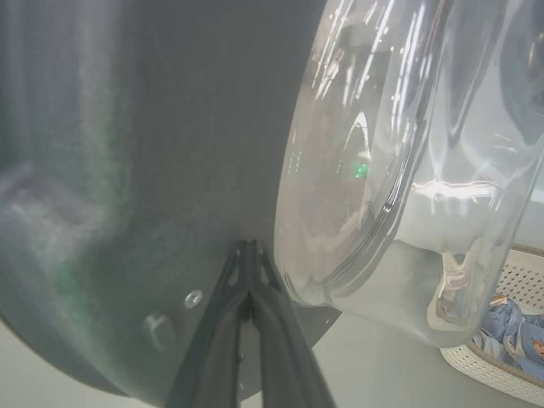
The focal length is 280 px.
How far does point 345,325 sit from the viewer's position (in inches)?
22.57

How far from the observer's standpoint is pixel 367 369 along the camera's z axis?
51.6 centimetres

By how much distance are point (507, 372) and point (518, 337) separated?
10.6cm

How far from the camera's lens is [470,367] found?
0.454 meters

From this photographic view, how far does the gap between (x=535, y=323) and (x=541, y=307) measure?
6.5 cm

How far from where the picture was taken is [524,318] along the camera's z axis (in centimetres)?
51.6

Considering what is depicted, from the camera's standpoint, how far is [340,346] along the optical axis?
54.8cm

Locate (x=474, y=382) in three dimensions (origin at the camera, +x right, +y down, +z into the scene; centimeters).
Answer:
(36.4, 31.9, 48.4)

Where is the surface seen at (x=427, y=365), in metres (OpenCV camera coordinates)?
(0.292, 0.303, 0.512)

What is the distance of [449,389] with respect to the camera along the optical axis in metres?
0.482

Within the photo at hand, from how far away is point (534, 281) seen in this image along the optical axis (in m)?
0.529

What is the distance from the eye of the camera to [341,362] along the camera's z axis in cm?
52.7

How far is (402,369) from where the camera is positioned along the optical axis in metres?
0.511

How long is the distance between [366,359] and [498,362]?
210 mm

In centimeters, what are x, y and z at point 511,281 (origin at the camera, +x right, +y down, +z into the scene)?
(47.4, 15.3, 54.9)
